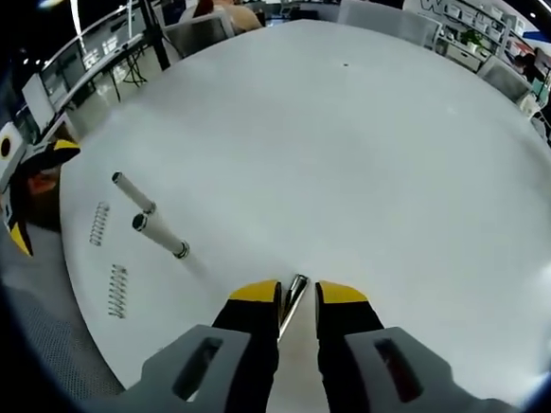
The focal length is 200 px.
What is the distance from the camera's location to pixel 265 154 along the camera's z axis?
0.651 ft

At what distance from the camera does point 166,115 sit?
0.276 metres

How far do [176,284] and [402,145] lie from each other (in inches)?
10.55

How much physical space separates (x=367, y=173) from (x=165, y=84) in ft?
1.588

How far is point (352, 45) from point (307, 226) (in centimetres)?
56.2

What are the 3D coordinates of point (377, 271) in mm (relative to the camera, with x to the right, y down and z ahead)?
(75, 50, 130)

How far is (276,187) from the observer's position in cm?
17.7

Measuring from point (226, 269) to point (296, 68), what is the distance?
356 mm

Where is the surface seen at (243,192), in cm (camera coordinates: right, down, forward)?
(-2.9, -1.2, 17.8)

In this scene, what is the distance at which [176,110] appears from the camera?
278 millimetres

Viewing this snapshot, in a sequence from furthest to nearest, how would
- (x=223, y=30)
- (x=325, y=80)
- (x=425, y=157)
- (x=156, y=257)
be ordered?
1. (x=223, y=30)
2. (x=325, y=80)
3. (x=425, y=157)
4. (x=156, y=257)

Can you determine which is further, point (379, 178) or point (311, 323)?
point (379, 178)

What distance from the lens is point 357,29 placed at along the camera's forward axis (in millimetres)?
565

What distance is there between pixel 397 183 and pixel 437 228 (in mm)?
60

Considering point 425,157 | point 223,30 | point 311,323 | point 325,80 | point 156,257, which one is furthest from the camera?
point 223,30

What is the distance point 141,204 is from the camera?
16.6 cm

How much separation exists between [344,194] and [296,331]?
0.117m

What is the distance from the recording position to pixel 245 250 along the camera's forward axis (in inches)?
5.95

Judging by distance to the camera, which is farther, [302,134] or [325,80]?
[325,80]

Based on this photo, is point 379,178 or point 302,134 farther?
point 302,134

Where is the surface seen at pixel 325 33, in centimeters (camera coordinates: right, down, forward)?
(16.1, -60.5, 49.1)

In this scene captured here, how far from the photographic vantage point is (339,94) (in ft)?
0.822

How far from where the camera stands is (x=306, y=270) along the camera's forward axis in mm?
138
